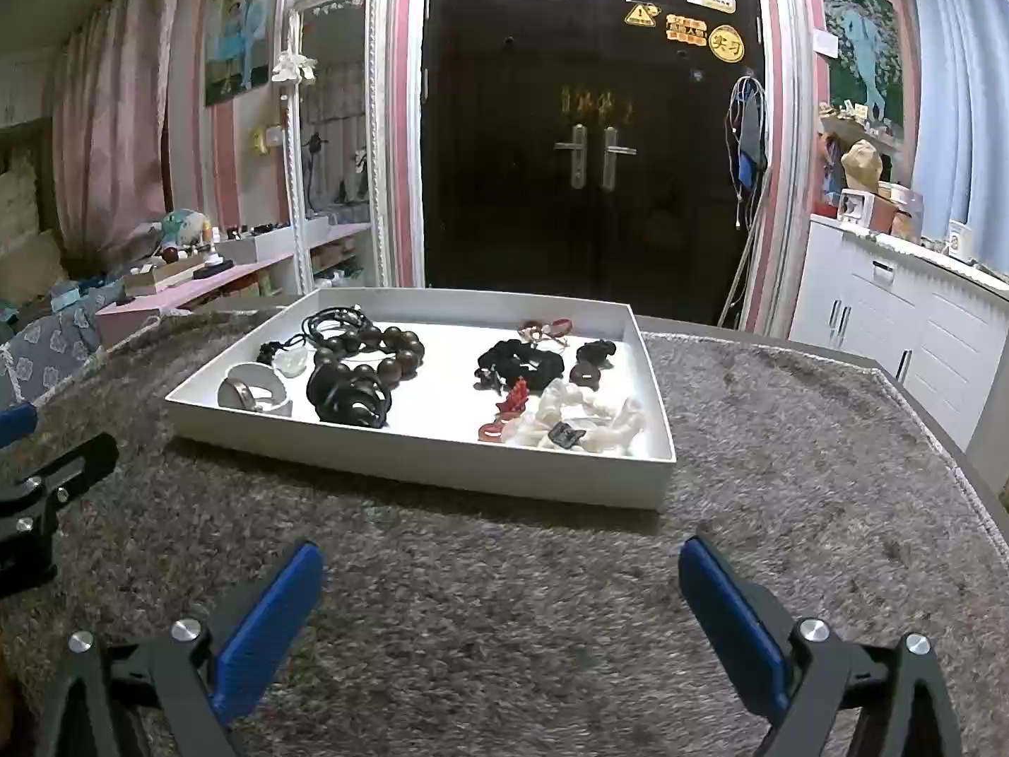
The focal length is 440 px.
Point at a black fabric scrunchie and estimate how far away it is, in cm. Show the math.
Pixel: (510, 360)
Edge pixels: (479, 358), (562, 372)
Apparent size = √((562 - 479)² + (372 - 358)²) = 84 px
Physical size ≈ 6.6 cm
Depth = focal length × physical size / apparent size = 440 × 6.6 / 84 = 34.6 cm
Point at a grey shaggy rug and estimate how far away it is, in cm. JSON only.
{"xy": [502, 685], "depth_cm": 13.9}
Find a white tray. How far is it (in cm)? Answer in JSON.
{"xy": [427, 442], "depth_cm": 21.5}
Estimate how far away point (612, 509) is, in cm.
22.1
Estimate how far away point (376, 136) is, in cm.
130.4
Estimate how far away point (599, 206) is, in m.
1.622
